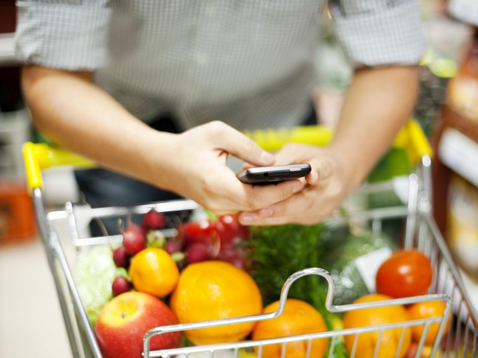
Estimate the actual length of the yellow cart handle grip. Approximately 50.9 cm.
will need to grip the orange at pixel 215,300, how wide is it Around 9.0 cm across.
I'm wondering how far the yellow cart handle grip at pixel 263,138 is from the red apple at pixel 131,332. Looks like 35.6 cm.
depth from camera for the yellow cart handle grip The yellow cart handle grip sits about 115.0 cm away.
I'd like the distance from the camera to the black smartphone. Maybe 85.2 cm.
